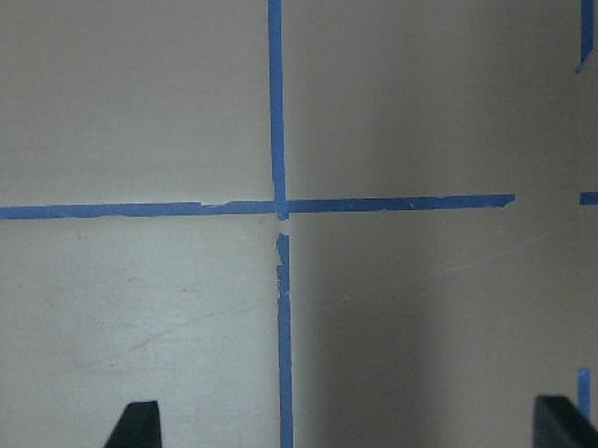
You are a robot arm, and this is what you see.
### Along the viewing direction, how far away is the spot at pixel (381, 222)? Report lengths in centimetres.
48.7 cm

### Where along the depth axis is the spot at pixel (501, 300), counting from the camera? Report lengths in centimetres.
49.4 cm

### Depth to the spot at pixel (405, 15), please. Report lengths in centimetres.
46.9 cm

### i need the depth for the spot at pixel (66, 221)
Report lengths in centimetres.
48.6 cm

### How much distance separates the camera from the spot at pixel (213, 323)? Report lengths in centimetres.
49.5 cm

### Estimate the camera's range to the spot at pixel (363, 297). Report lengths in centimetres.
49.4 cm

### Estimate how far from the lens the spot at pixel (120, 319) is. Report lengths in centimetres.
49.5 cm

